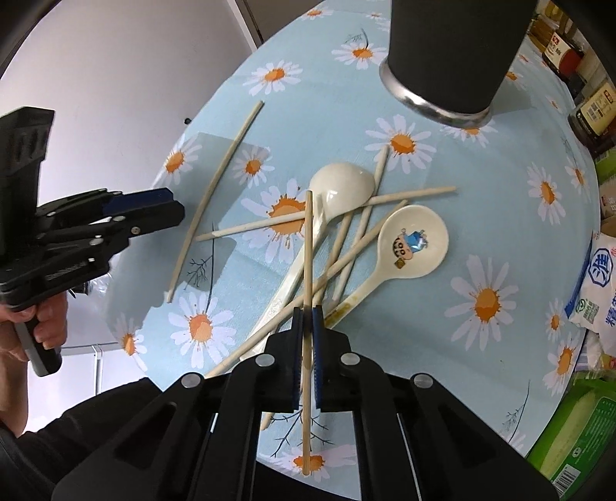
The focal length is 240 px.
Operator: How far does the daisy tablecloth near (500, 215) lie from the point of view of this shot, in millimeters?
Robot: About 132mm from the camera.
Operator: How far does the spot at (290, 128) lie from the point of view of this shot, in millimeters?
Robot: About 172mm from the camera.
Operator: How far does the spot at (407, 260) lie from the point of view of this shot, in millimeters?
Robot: About 138mm from the camera.
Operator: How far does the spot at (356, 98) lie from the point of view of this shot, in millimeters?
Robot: About 167mm from the camera.
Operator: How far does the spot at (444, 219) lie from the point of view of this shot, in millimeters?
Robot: About 140mm from the camera.
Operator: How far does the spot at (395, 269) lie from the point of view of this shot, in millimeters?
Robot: About 137mm from the camera.
